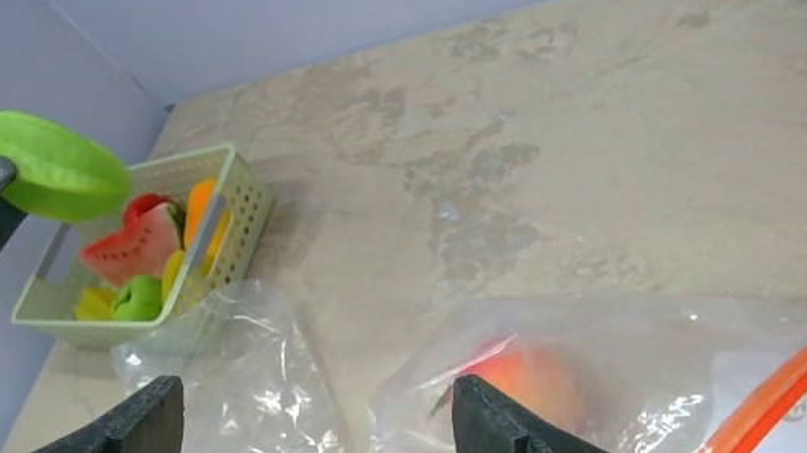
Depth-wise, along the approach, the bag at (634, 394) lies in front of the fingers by 5.0 inches.
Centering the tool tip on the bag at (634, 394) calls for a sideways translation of 7.6 inches to the right.
